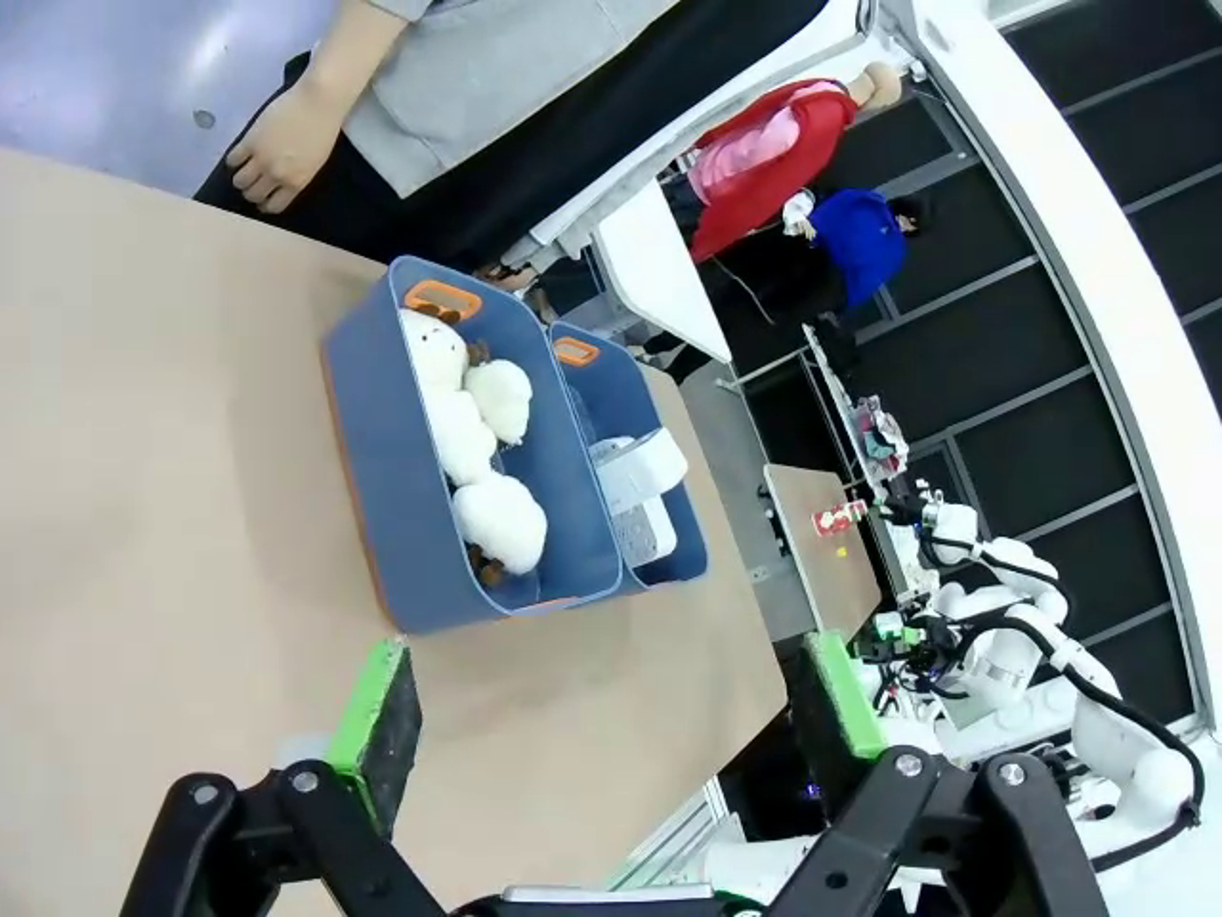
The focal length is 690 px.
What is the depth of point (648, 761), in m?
0.672
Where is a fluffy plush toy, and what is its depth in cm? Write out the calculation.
Location: (499, 383)
Edge pixels: (485, 363), (524, 431)
Apparent size = √((524 - 485)² + (431 - 363)²) = 78 px
Actual size ≈ 6.9 cm
Depth = focal length · actual size / apparent size = 690 · 6.9 / 78 = 61.0 cm
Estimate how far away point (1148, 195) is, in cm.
314.4
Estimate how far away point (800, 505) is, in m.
2.114
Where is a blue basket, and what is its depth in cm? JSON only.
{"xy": [430, 591], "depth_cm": 43.9}
